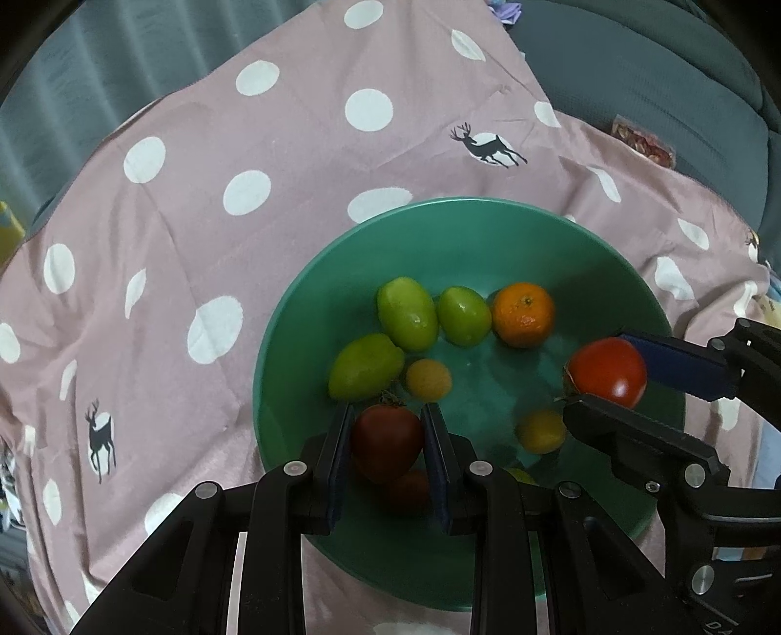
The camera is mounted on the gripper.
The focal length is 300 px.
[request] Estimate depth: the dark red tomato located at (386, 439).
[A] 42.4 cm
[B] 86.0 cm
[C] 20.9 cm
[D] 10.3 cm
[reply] D
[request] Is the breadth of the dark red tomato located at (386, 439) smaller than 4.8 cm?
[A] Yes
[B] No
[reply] A
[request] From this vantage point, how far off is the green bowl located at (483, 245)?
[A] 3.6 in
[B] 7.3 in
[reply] B
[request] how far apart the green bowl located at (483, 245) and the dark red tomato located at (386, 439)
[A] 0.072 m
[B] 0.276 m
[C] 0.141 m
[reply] C
